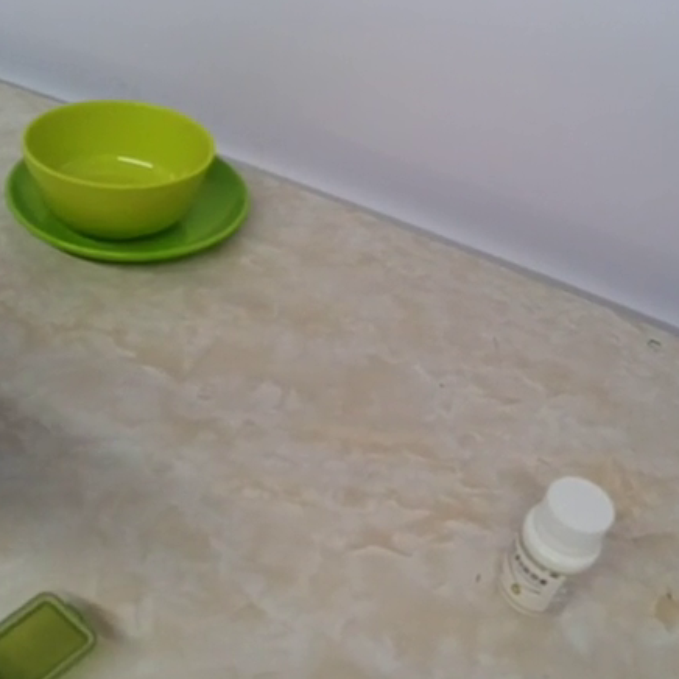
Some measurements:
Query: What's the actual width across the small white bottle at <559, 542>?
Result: 3.2cm
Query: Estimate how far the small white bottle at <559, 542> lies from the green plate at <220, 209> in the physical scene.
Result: 30.5cm
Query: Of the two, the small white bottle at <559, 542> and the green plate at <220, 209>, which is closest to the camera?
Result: the small white bottle
